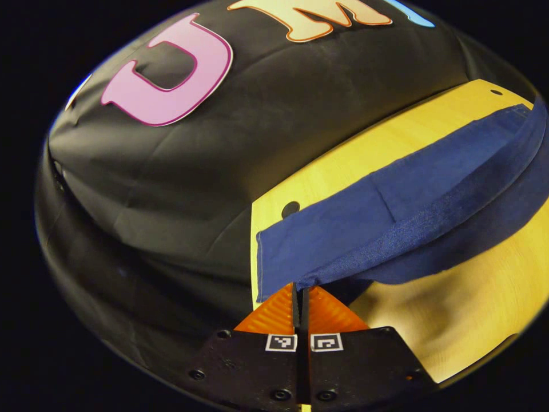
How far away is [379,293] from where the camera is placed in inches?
7.95

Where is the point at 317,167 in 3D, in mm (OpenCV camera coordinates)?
(112, -119, 473)

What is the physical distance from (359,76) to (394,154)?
0.232 meters

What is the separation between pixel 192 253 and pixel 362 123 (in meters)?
0.781

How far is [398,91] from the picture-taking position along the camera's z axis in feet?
1.030

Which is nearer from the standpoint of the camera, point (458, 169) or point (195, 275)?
point (458, 169)

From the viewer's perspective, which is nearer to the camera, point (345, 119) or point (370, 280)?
point (370, 280)

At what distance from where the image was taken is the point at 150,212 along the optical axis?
50.5 centimetres

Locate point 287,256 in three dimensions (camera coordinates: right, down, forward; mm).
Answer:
(26, 119, 364)

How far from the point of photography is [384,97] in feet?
1.098

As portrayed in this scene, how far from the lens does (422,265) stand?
16.6 cm

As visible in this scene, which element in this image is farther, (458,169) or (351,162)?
(351,162)

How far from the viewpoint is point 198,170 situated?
1.501ft

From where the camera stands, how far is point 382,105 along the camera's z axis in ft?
1.167

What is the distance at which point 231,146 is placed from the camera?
42.1 centimetres

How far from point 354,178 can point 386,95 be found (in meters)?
0.286

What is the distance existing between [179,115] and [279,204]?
36.4 centimetres

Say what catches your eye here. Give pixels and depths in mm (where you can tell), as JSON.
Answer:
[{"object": "jeans", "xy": [396, 217], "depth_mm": 250}, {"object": "wooden table", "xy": [487, 297]}]
